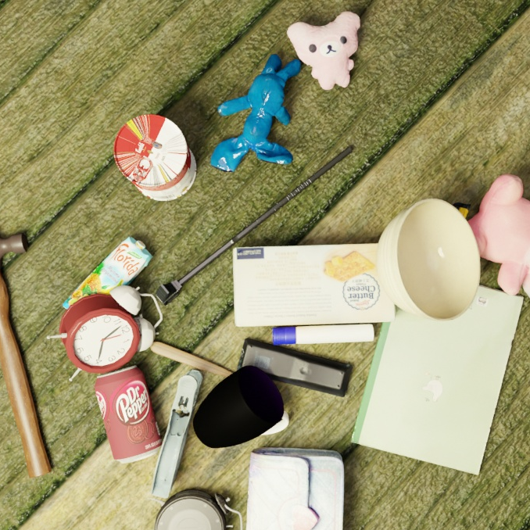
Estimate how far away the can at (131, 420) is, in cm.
91.9
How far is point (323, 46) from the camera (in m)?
0.931
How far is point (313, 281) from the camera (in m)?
0.912
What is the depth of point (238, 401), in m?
0.883
